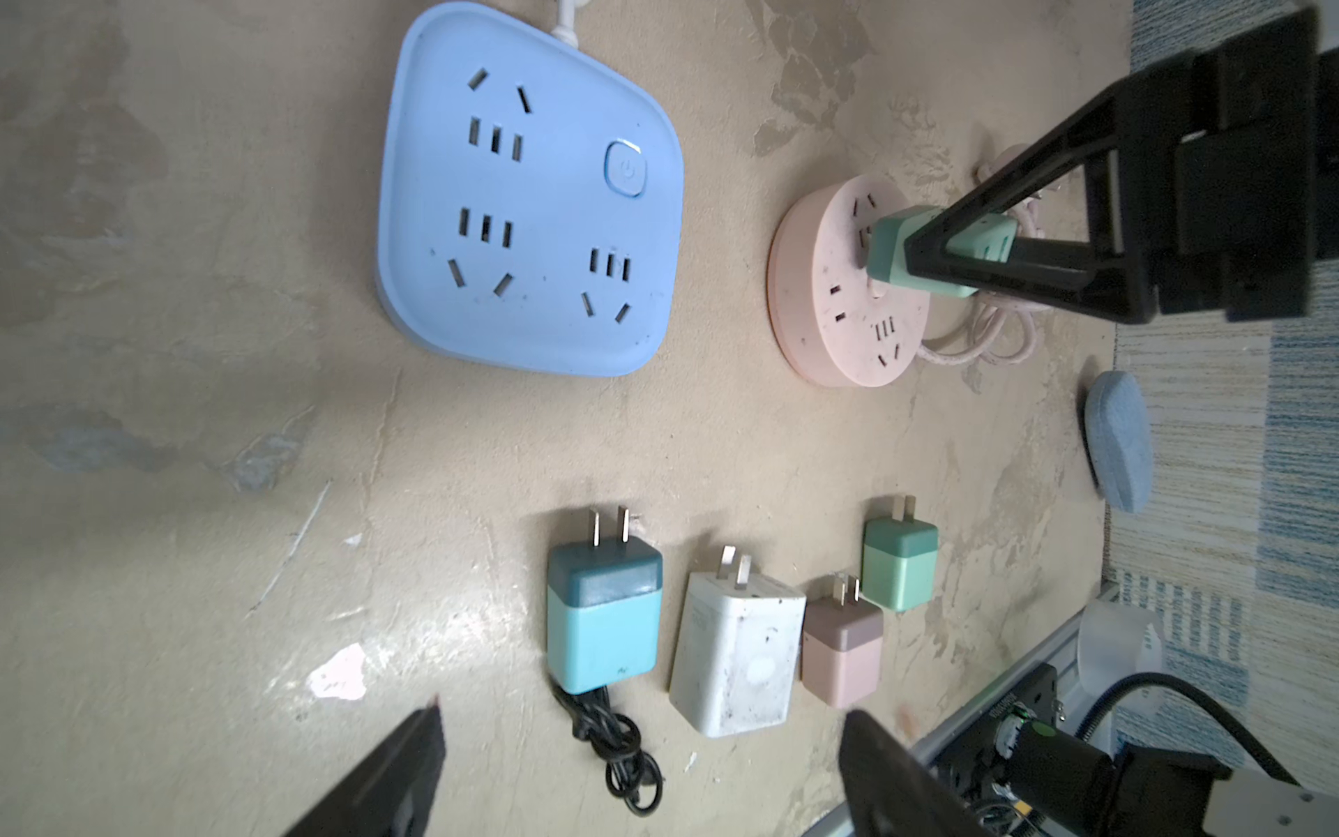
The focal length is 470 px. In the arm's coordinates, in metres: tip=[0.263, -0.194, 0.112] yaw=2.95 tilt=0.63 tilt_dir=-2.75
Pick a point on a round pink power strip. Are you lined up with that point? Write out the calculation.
Round pink power strip: pixel (848, 323)
Where the gripper would land if lowered vertically: (515, 519)
Error right in the image: about 0.163 m
Error up in the image: about 0.070 m
Image right, in the arm's axes = (cos(yaw), sin(yaw)) = (cos(2.95), sin(2.95)) = (-0.982, 0.190)
Image up, in the arm's axes = (-sin(yaw), cos(yaw)) = (-0.190, -0.982)
Move = error right * image right + error up * image up = 0.163 * (-0.982, 0.190) + 0.070 * (-0.190, -0.982) = (-0.173, -0.038) m
New position = tip + move = (0.263, -0.194) + (-0.173, -0.038) = (0.090, -0.232) m
Length of the move = sqrt((-0.173)^2 + (-0.038)^2) = 0.177 m
Lined up (within 0.02 m)? 0.177 >= 0.02, so no
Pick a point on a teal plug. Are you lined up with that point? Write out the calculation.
Teal plug: pixel (607, 577)
Where the gripper would land if lowered vertically: (515, 519)
Error right in the image: about 0.027 m
Error up in the image: about -0.020 m
Image right, in the arm's axes = (cos(yaw), sin(yaw)) = (cos(2.95), sin(2.95)) = (-0.982, 0.190)
Image up, in the arm's axes = (-sin(yaw), cos(yaw)) = (-0.190, -0.982)
Move = error right * image right + error up * image up = 0.027 * (-0.982, 0.190) + (-0.020) * (-0.190, -0.982) = (-0.023, 0.025) m
New position = tip + move = (0.263, -0.194) + (-0.023, 0.025) = (0.240, -0.169) m
Length of the move = sqrt((-0.023)^2 + 0.025^2) = 0.034 m
Lined up (within 0.02 m)? 0.034 >= 0.02, so no
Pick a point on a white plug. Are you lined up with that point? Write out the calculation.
White plug: pixel (736, 652)
Where the gripper would land if lowered vertically: (515, 519)
Error right in the image: about 0.086 m
Error up in the image: about -0.064 m
Image right, in the arm's axes = (cos(yaw), sin(yaw)) = (cos(2.95), sin(2.95)) = (-0.982, 0.190)
Image up, in the arm's axes = (-sin(yaw), cos(yaw)) = (-0.190, -0.982)
Move = error right * image right + error up * image up = 0.086 * (-0.982, 0.190) + (-0.064) * (-0.190, -0.982) = (-0.072, 0.079) m
New position = tip + move = (0.263, -0.194) + (-0.072, 0.079) = (0.191, -0.115) m
Length of the move = sqrt((-0.072)^2 + 0.079^2) = 0.107 m
Lined up (within 0.02 m)? 0.107 >= 0.02, so no
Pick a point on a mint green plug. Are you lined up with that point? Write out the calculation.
Mint green plug: pixel (899, 538)
Where the gripper would land if lowered vertically: (515, 519)
Error right in the image: about 0.224 m
Error up in the image: about -0.049 m
Image right, in the arm's axes = (cos(yaw), sin(yaw)) = (cos(2.95), sin(2.95)) = (-0.982, 0.190)
Image up, in the arm's axes = (-sin(yaw), cos(yaw)) = (-0.190, -0.982)
Move = error right * image right + error up * image up = 0.224 * (-0.982, 0.190) + (-0.049) * (-0.190, -0.982) = (-0.211, 0.091) m
New position = tip + move = (0.263, -0.194) + (-0.211, 0.091) = (0.052, -0.103) m
Length of the move = sqrt((-0.211)^2 + 0.091^2) = 0.230 m
Lined up (within 0.02 m)? 0.230 >= 0.02, so no
